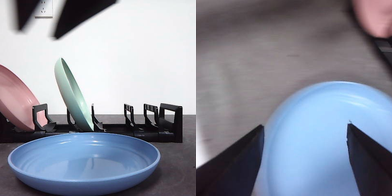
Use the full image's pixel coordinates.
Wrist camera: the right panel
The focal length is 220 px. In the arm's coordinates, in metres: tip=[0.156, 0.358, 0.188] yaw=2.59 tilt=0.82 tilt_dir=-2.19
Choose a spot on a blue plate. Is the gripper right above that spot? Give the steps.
Blue plate: at (340, 110)
Going straight down, the gripper lands at: (294, 160)
Offset right in the picture ≈ 0.063 m
Offset up in the picture ≈ 0.068 m
Picture right, in the arm's axes = (cos(yaw), sin(yaw)) = (cos(2.59), sin(2.59)) = (-0.852, 0.524)
Picture up, in the arm's axes = (-sin(yaw), cos(yaw)) = (-0.524, -0.852)
Move = offset right × picture right + offset up × picture up = 0.063 × (-0.852, 0.524) + 0.068 × (-0.524, -0.852) = (-0.089, -0.025) m
New position = tip + move = (0.156, 0.358) + (-0.089, -0.025) = (0.067, 0.333) m
Length of the move = √((-0.089)² + (-0.025)²) = 0.092 m
Lined up (within 0.02 m)? 0.092 ≥ 0.02, so no
